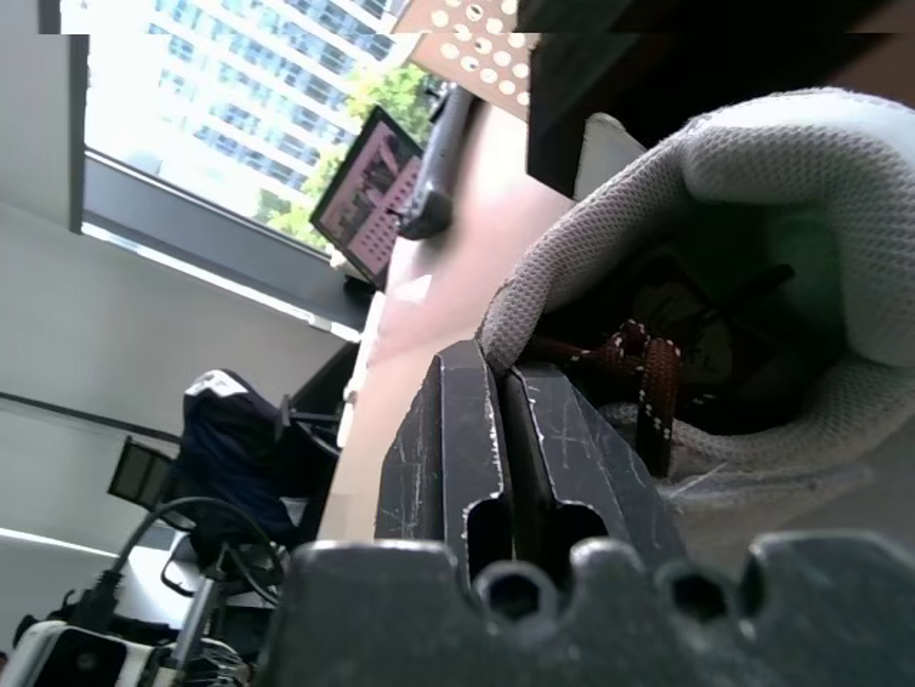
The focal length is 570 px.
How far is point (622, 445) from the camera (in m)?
0.070
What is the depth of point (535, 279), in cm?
9.3
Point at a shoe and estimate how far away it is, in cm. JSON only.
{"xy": [646, 278], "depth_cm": 10.8}
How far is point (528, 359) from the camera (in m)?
0.094
